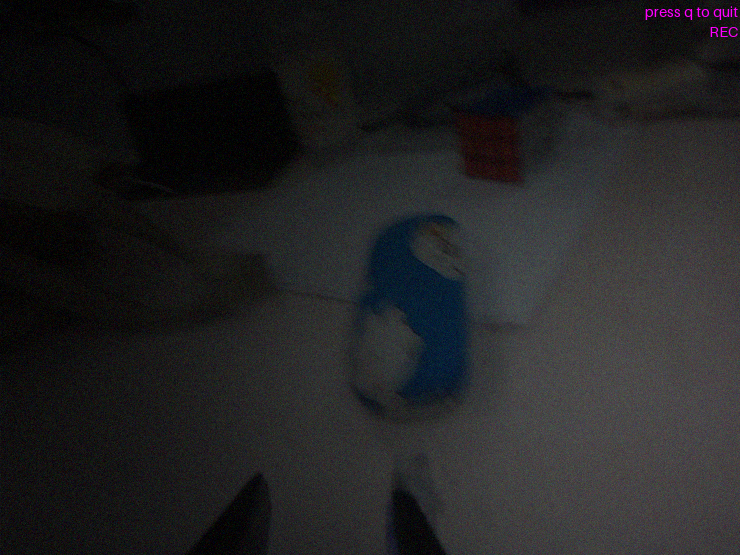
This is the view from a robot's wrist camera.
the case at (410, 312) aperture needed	63 mm
